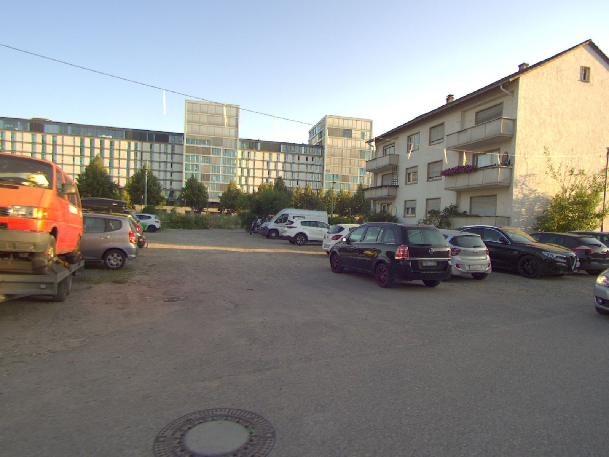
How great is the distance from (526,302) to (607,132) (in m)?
23.1

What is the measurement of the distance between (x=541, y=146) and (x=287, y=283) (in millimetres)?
20590

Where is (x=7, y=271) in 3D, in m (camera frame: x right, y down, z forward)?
(-4.14, 0.58, 5.09)

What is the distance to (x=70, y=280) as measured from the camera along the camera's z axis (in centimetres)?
838

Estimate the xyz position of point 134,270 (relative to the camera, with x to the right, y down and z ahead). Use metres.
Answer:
(-4.64, 1.11, 10.11)

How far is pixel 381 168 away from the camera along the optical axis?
3825 centimetres

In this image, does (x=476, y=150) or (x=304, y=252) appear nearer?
(x=304, y=252)

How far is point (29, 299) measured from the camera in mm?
6417

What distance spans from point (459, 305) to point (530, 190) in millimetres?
18993

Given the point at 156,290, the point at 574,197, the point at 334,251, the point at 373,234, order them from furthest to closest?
the point at 574,197, the point at 334,251, the point at 373,234, the point at 156,290

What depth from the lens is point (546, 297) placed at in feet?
29.1

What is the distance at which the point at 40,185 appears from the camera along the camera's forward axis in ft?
18.3

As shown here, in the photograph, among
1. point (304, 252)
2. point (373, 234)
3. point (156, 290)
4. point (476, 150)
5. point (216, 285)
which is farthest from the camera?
point (476, 150)

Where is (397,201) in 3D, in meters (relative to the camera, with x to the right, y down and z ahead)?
(8.49, -2.35, 34.37)

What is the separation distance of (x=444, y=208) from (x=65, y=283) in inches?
1009

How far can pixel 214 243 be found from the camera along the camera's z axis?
18676 mm

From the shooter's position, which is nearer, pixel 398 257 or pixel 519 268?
pixel 398 257

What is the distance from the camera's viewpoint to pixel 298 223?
922 inches

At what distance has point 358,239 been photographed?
1095 centimetres

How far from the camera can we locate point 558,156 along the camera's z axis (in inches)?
923

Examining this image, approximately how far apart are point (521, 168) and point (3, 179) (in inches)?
967

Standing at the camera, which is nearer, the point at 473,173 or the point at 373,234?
the point at 373,234

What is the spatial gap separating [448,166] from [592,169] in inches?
335
